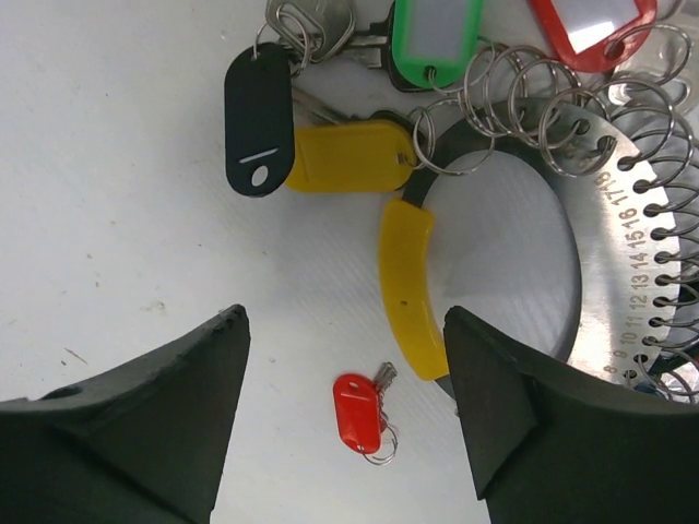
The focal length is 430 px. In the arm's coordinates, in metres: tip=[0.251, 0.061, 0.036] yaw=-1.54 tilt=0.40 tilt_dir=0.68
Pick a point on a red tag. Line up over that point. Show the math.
Red tag: pixel (357, 404)
Where the gripper would land: (360, 282)
Offset right in the image ≈ 0.001 m
Offset up in the image ≈ -0.069 m
Image right, in the arm's axes = (cos(yaw), sin(yaw)) = (cos(-1.54), sin(-1.54)) = (0.031, -1.000)
Image up, in the arm's axes = (-sin(yaw), cos(yaw)) = (1.000, 0.031)
Move = offset right × image right + offset up × image up = 0.001 × (0.031, -1.000) + (-0.069) × (1.000, 0.031) = (-0.069, -0.003) m
Goal = tip + move = (0.251, 0.061) + (-0.069, -0.003) = (0.182, 0.058) m
Distance to move = √((-0.069)² + (-0.003)²) = 0.069 m
Already lined up (within 0.02 m)? 0.069 ≥ 0.02, so no
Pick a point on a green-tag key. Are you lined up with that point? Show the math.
Green-tag key: pixel (435, 32)
Where the gripper would land: (360, 282)
Offset right in the image ≈ 0.021 m
Offset up in the image ≈ 0.087 m
Image right, in the arm's axes = (cos(yaw), sin(yaw)) = (cos(-1.54), sin(-1.54)) = (0.031, -1.000)
Image up, in the arm's axes = (-sin(yaw), cos(yaw)) = (1.000, 0.031)
Move = offset right × image right + offset up × image up = 0.021 × (0.031, -1.000) + 0.087 × (1.000, 0.031) = (0.088, -0.018) m
Goal = tip + move = (0.251, 0.061) + (0.088, -0.018) = (0.339, 0.043) m
Distance to move = √(0.088² + (-0.018)²) = 0.090 m
Lined up (within 0.02 m)? 0.090 ≥ 0.02, so no
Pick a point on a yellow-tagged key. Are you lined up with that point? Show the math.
Yellow-tagged key: pixel (357, 157)
Where the gripper would land: (360, 282)
Offset right in the image ≈ 0.000 m
Offset up in the image ≈ 0.051 m
Image right, in the arm's axes = (cos(yaw), sin(yaw)) = (cos(-1.54), sin(-1.54)) = (0.031, -1.000)
Image up, in the arm's axes = (-sin(yaw), cos(yaw)) = (1.000, 0.031)
Move = offset right × image right + offset up × image up = 0.000 × (0.031, -1.000) + 0.051 × (1.000, 0.031) = (0.051, 0.002) m
Goal = tip + move = (0.251, 0.061) + (0.051, 0.002) = (0.302, 0.063) m
Distance to move = √(0.051² + 0.002²) = 0.051 m
Lined up (within 0.02 m)? 0.051 ≥ 0.02, so no
